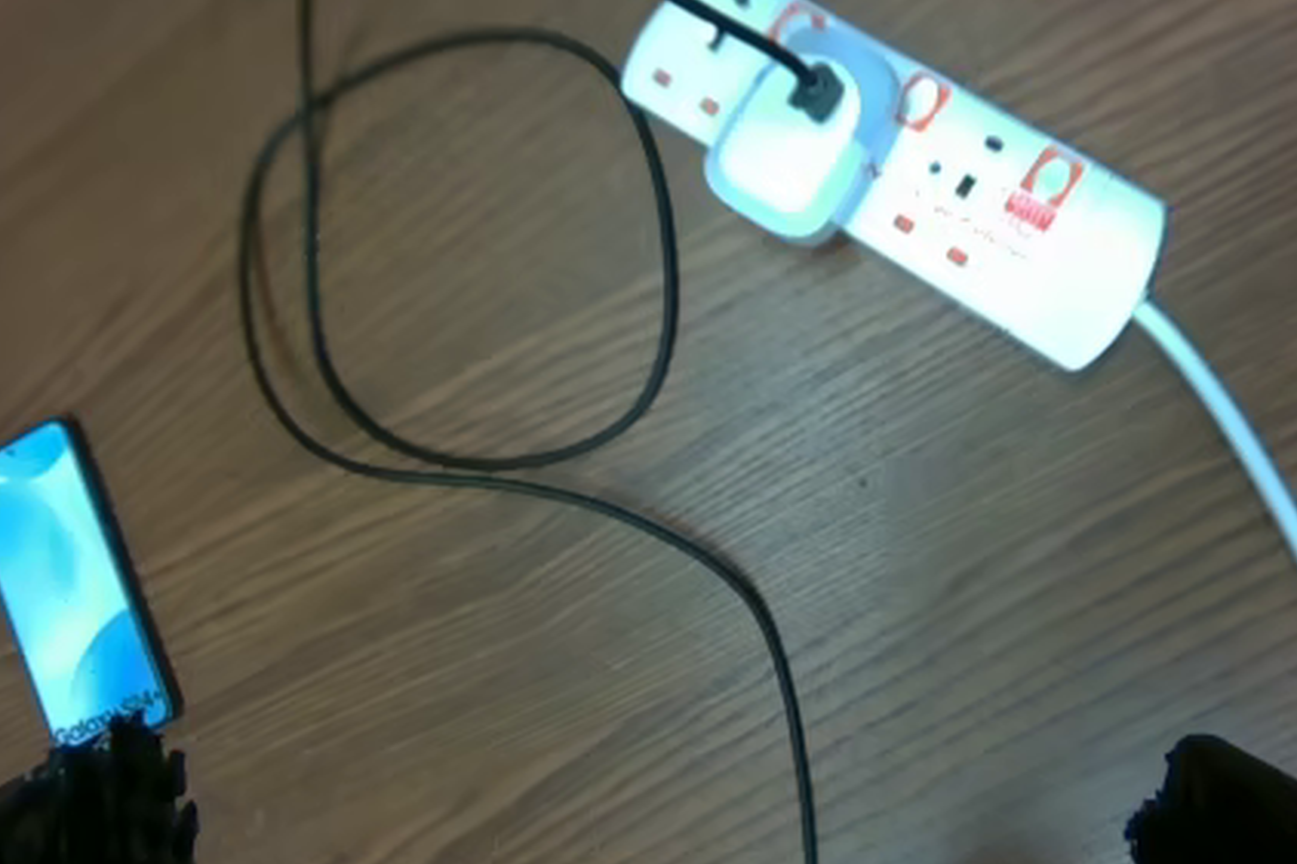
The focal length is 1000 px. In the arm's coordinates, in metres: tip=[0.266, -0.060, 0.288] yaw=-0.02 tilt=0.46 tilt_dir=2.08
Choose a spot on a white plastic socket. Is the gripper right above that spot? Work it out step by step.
White plastic socket: pixel (972, 195)
Spot straight below the gripper: (874, 485)
Gap right in the picture ≈ 0.034 m
Gap up in the picture ≈ 0.105 m
Picture right, in the arm's axes = (cos(yaw), sin(yaw)) = (cos(-0.02), sin(-0.02)) = (1.000, -0.020)
Picture up, in the arm's axes = (-sin(yaw), cos(yaw)) = (0.020, 1.000)
Move = gap right × picture right + gap up × picture up = 0.034 × (1.000, -0.020) + 0.105 × (0.020, 1.000) = (0.036, 0.104) m
Target = tip + move = (0.266, -0.060) + (0.036, 0.104) = (0.302, 0.044) m
Distance to move = √(0.036² + 0.104²) = 0.110 m
Lined up (within 0.02 m)? 0.110 ≥ 0.02, so no
